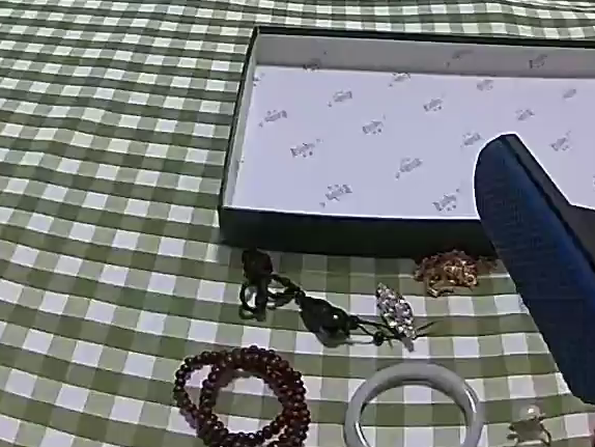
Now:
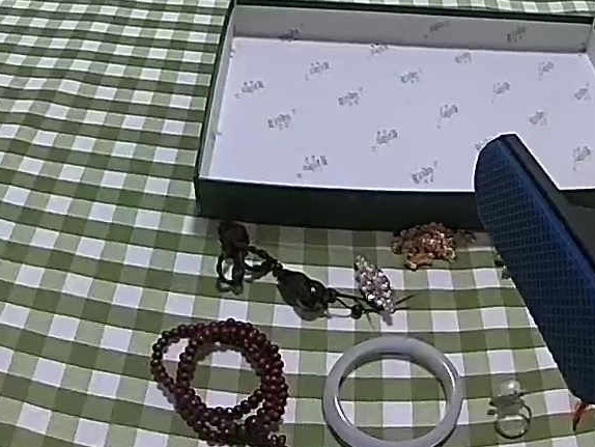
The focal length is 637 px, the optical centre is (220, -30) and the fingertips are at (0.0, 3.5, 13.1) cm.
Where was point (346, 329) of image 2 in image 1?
[368, 356]
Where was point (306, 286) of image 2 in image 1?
[328, 314]
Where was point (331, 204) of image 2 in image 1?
[355, 233]
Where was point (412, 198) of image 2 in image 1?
[434, 226]
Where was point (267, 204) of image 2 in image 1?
[292, 233]
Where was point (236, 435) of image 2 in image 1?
out of view
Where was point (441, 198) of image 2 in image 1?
[463, 225]
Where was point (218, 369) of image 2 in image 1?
[240, 395]
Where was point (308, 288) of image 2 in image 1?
[330, 316]
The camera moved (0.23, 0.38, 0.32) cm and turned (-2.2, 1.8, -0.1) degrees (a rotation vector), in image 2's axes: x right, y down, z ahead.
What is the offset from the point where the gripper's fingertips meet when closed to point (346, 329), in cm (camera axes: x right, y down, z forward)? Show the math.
Same point in image 1: (368, 356)
Lens distortion: too large to triangulate
Depth ≈ 29.3 cm
Right of the camera ≈ 6.7 cm
Down from the camera ≈ 18.9 cm
From the fingertips = (right, down, depth) - fingertips = (6.7, 18.9, 29.3) - (0.0, 3.5, 13.1) = (6.7, 15.4, 16.2) cm
Between the fingers? no
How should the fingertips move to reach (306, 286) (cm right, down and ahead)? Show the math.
Same point in image 1: (328, 314)
Lens distortion: too large to triangulate
Depth ≈ 30.5 cm
Right of the camera ≈ 4.5 cm
Down from the camera ≈ 16.7 cm
From the fingertips = (right, down, depth) - fingertips = (4.5, 16.7, 30.5) - (0.0, 3.5, 13.1) = (4.5, 13.2, 17.4) cm
Between the fingers? no
